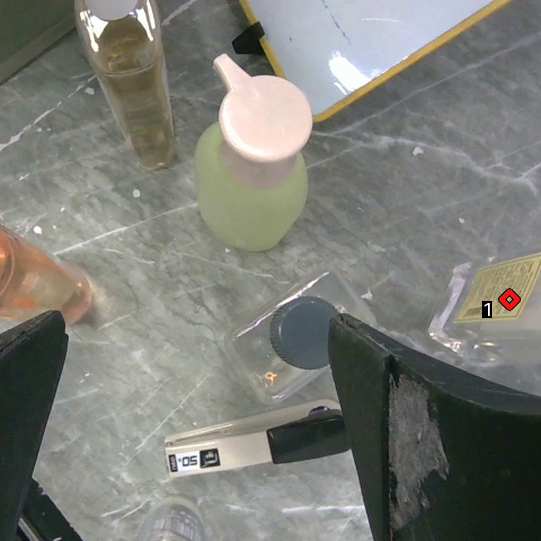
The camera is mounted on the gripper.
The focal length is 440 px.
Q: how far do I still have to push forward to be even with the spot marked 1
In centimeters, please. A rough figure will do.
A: 9 centimeters.
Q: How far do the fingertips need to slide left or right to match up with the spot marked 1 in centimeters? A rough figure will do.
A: Right: 20 centimeters.
